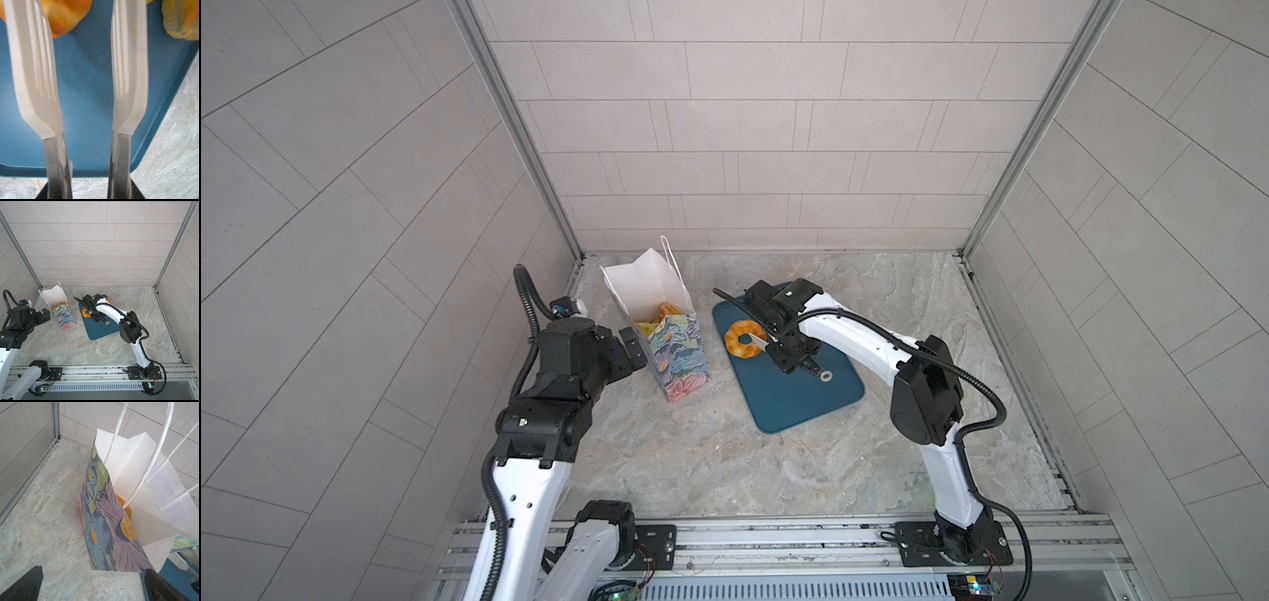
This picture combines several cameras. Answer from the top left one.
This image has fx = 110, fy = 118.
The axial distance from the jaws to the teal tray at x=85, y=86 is 8.7 centimetres.
